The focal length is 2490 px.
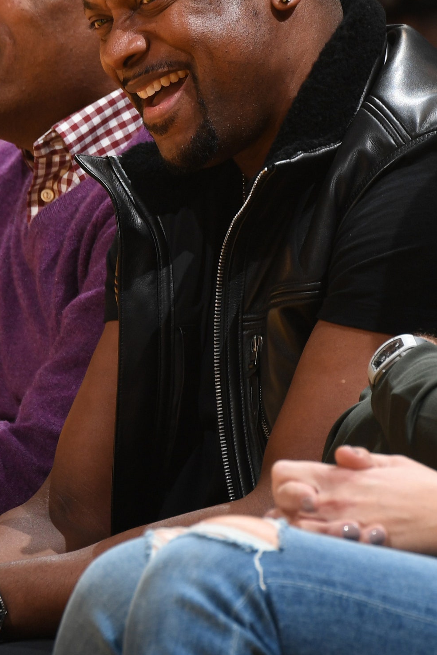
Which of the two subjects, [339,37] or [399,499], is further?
[339,37]

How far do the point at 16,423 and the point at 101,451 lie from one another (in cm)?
43

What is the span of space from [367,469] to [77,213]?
6.08 feet

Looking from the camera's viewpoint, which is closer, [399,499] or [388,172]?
[399,499]

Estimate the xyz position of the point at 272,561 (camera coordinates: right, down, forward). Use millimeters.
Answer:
(52, 226, 2417)

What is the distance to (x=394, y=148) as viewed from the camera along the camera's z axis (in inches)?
140

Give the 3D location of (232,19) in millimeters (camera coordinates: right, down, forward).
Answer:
(22, -461, 3718)

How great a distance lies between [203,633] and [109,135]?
2.36 metres

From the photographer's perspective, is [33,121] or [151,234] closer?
[151,234]

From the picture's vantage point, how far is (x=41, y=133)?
4861 millimetres

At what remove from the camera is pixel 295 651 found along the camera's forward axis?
2347 millimetres

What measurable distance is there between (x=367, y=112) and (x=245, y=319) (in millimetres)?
356

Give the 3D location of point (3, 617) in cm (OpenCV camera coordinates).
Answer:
(-30, 41, 355)

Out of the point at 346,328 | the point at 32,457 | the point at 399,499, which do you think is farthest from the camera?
the point at 32,457

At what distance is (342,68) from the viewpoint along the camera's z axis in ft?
12.2

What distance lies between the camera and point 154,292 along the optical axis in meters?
3.83

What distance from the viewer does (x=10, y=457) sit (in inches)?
167

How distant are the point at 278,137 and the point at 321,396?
49 cm

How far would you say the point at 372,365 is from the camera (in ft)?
9.97

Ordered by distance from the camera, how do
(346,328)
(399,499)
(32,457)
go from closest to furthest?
(399,499) → (346,328) → (32,457)

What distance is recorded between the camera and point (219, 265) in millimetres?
3727

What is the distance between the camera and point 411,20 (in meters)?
7.54

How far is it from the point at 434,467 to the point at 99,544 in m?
0.97
